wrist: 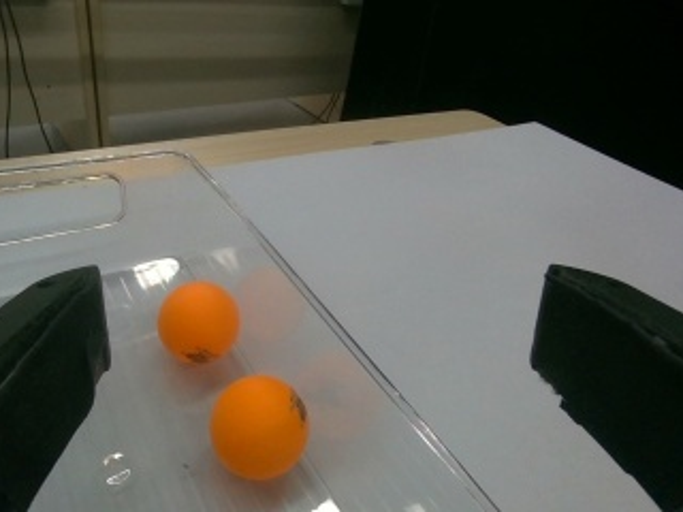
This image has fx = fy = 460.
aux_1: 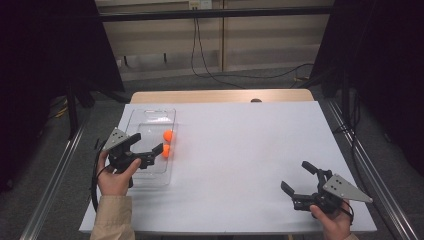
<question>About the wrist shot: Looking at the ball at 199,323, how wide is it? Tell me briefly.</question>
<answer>Measured across, the ball at 199,323 comes to 3.9 centimetres.</answer>
